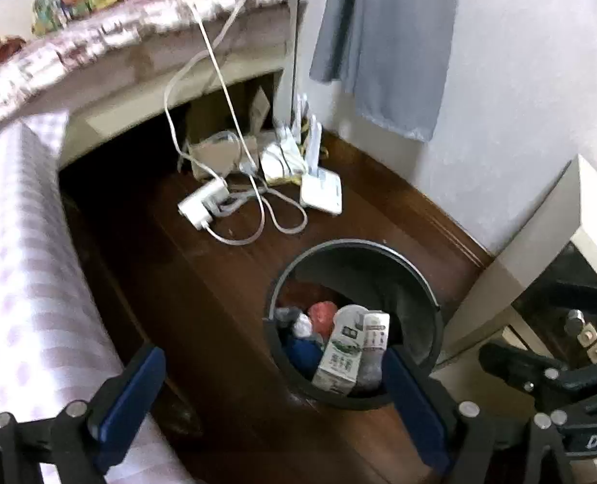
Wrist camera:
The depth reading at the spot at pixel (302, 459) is 43.8 cm.
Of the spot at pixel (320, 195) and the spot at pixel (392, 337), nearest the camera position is the spot at pixel (392, 337).
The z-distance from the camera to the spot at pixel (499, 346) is 11.5 cm.
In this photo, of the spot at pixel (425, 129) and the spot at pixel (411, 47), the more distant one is the spot at pixel (425, 129).
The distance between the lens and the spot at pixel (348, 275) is 51.3 cm.
